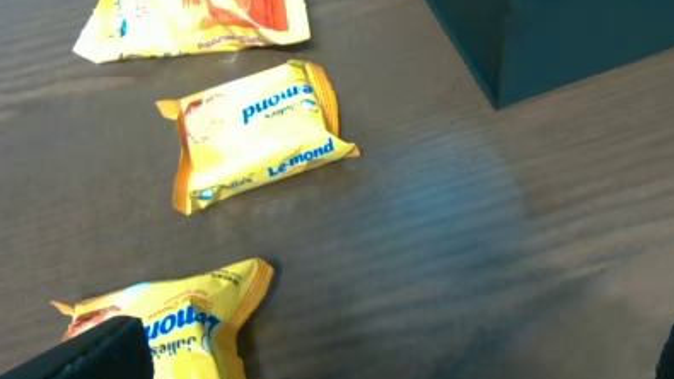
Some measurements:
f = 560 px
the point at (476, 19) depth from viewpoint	238 millimetres
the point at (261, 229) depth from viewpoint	241 millimetres
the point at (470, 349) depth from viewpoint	199 millimetres
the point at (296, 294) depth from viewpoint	222 millimetres
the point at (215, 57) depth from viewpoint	302 millimetres
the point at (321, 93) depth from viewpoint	253 millimetres
